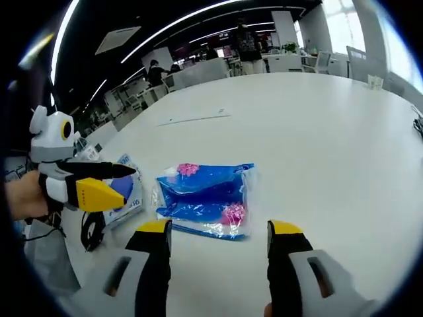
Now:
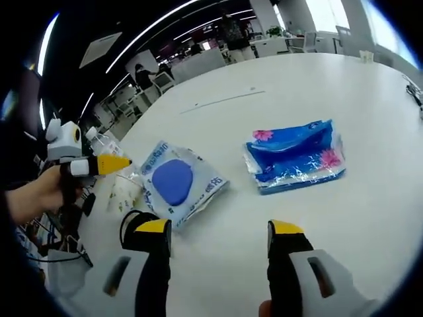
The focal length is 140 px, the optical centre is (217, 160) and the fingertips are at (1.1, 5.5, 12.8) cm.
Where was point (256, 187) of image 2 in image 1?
[155, 218]
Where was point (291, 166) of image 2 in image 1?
[192, 209]
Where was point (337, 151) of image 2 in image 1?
[245, 209]
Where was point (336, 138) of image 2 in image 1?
[250, 193]
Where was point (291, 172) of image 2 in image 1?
[189, 216]
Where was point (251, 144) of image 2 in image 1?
[161, 180]
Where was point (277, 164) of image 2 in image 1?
[180, 204]
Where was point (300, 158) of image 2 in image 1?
[209, 204]
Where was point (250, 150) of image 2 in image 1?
[161, 184]
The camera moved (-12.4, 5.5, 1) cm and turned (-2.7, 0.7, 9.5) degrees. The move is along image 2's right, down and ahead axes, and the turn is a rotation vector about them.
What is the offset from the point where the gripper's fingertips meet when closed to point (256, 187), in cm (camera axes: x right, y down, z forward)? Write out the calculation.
Same point in image 1: (155, 218)
Lens distortion: too large to triangulate
Depth by eye ≈ 17.8 cm
Right of the camera ≈ 5.1 cm
Down from the camera ≈ 3.6 cm
Offset = (right, down, depth) − fingertips = (5.1, 3.6, 17.8) − (1.1, 5.5, 12.8) = (4.0, -1.9, 5.0) cm
Is that point where the fingertips would close? no
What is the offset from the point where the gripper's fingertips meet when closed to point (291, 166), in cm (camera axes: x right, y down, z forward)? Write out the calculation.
Same point in image 1: (192, 209)
Lens distortion: too large to triangulate
Depth by eye ≈ 16.6 cm
Right of the camera ≈ 9.7 cm
Down from the camera ≈ 0.7 cm
Offset = (right, down, depth) − fingertips = (9.7, 0.7, 16.6) − (1.1, 5.5, 12.8) = (8.6, -4.8, 3.8) cm
Is that point where the fingertips would close? no
